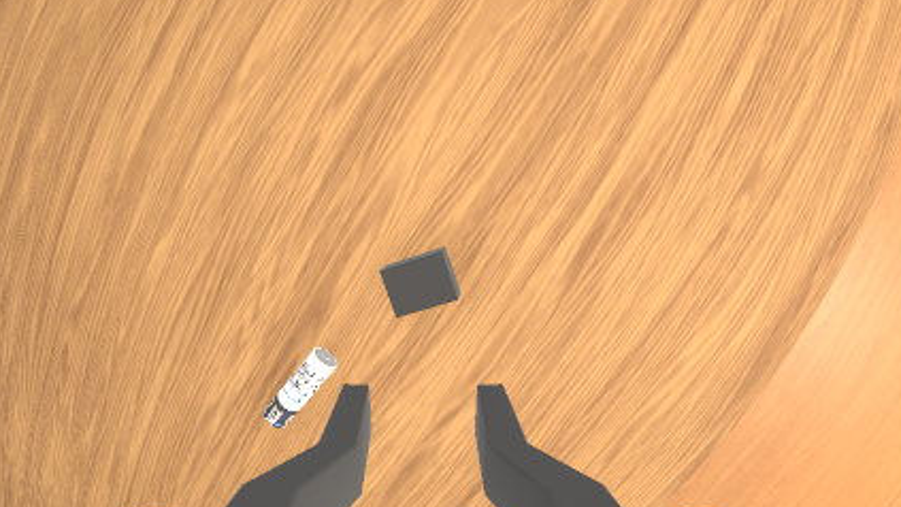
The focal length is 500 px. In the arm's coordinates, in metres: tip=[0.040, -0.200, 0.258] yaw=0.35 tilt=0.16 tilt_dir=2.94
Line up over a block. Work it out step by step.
Block: at (420, 282)
Going straight down, the gripper lands at: (461, 280)
Offset right in the image ~ -0.021 m
Offset up in the image ~ 0.003 m
Image right, in the arm's axes = (cos(yaw), sin(yaw)) = (cos(0.35), sin(0.35)) = (0.939, 0.343)
Image up, in the arm's axes = (-sin(yaw), cos(yaw)) = (-0.343, 0.939)
Move = offset right * image right + offset up * image up = -0.021 * (0.939, 0.343) + 0.003 * (-0.343, 0.939) = (-0.021, -0.004) m
Target = tip + move = (0.040, -0.200) + (-0.021, -0.004) = (0.019, -0.204) m
Length of the move = sqrt((-0.021)**2 + (-0.004)**2) = 0.021 m
Lined up before moving (within 0.02 m)? 0.021 >= 0.02, so no
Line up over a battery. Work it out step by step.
Battery: at (301, 386)
Going straight down, the gripper lands at: (461, 280)
Offset right in the image ~ -0.099 m
Offset up in the image ~ -0.069 m
Image right, in the arm's axes = (cos(yaw), sin(yaw)) = (cos(0.35), sin(0.35)) = (0.939, 0.343)
Image up, in the arm's axes = (-sin(yaw), cos(yaw)) = (-0.343, 0.939)
Move = offset right * image right + offset up * image up = -0.099 * (0.939, 0.343) + (-0.069) * (-0.343, 0.939) = (-0.069, -0.099) m
Target = tip + move = (0.040, -0.200) + (-0.069, -0.099) = (-0.029, -0.299) m
Length of the move = sqrt((-0.069)**2 + (-0.099)**2) = 0.121 m
Lined up before moving (within 0.02 m)? 0.121 >= 0.02, so no
